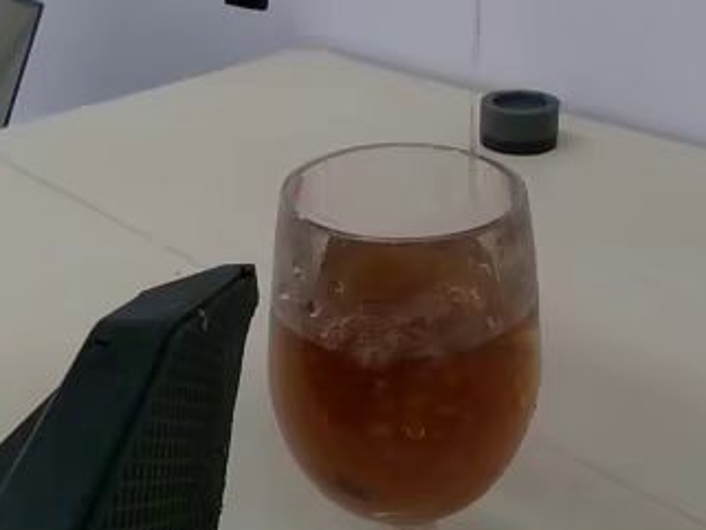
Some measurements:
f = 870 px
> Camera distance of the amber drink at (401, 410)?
8.1 inches
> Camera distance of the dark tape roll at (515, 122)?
26.9 inches
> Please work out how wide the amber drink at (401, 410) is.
2.7 inches
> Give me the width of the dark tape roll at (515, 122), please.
2.6 inches
